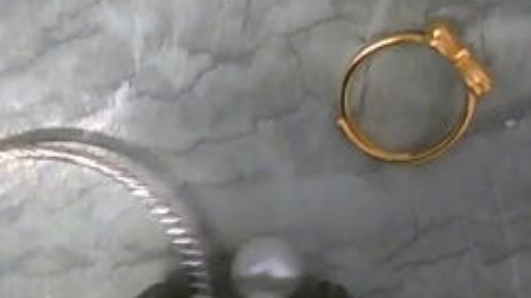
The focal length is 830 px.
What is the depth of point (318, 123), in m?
0.138
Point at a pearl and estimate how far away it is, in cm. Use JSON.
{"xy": [267, 265], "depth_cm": 14.5}
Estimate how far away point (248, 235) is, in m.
0.146
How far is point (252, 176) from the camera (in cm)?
14.2
